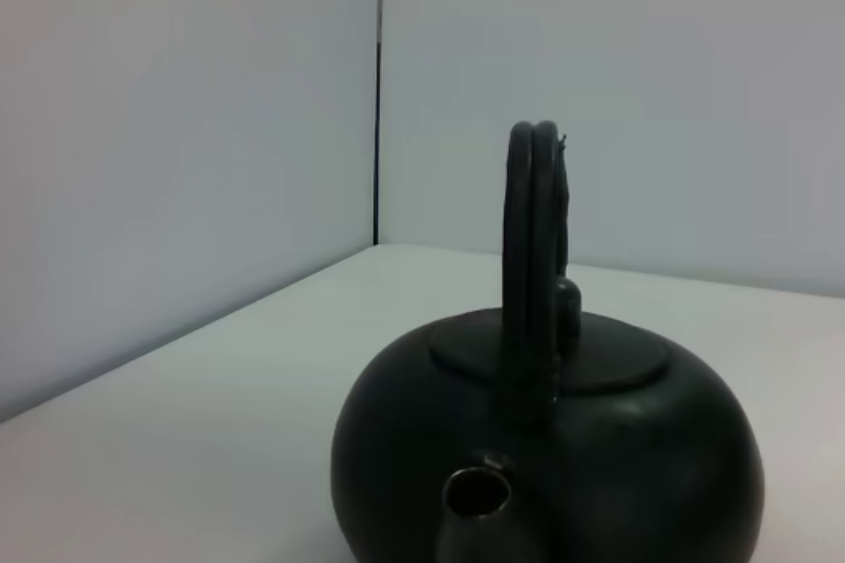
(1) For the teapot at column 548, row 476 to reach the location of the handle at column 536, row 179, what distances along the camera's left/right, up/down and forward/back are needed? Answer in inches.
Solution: left 0.1 inches, then up 3.2 inches, then forward 0.1 inches
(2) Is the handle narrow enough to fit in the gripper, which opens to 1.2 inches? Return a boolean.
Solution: true
